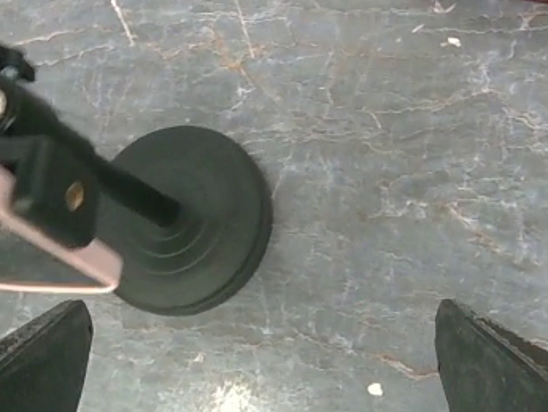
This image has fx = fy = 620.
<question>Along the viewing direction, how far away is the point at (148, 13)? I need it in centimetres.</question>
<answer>43.2 cm.</answer>
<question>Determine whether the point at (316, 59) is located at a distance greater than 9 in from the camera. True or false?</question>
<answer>True.</answer>
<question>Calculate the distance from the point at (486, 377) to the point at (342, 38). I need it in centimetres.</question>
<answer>30.4 cm.</answer>
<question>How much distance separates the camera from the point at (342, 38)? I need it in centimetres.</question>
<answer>38.6 cm.</answer>
